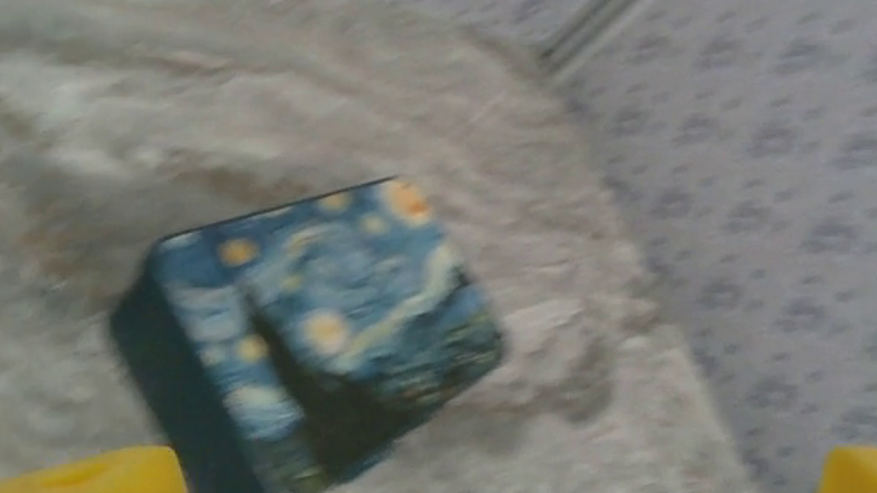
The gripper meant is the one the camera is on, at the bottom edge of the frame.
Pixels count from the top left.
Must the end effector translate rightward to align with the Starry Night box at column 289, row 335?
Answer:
No
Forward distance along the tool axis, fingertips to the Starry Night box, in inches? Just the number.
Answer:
7.2
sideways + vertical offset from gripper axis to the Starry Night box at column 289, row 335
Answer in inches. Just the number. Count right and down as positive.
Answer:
-3.7, 3.9
